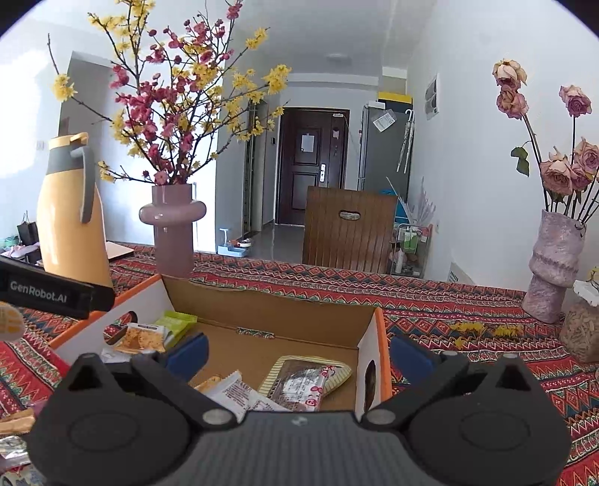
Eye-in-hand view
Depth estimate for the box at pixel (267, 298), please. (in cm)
36.3 cm
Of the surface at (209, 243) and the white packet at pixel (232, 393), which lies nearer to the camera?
the white packet at pixel (232, 393)
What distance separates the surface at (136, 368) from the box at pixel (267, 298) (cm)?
29.3 cm
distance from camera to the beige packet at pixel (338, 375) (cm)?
28.9 cm
